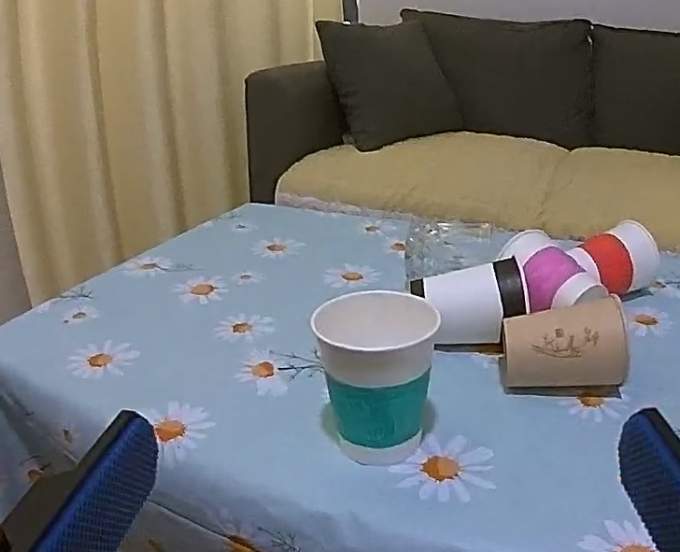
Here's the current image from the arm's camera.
Question: I want to know how far the spot at <168, 281> is from the camera. Report lengths in m.
Answer: The distance from the camera to the spot at <168, 281> is 0.618m.

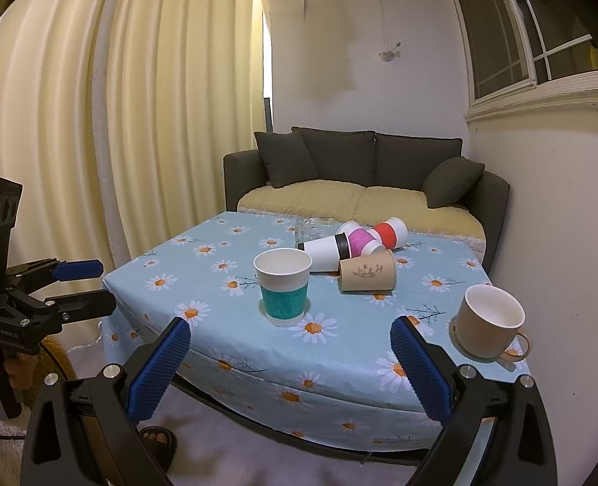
Question: I want to know how far the spot at <280, 378> is from the camera. Report lengths in m.
Answer: The distance from the camera to the spot at <280, 378> is 0.281m.

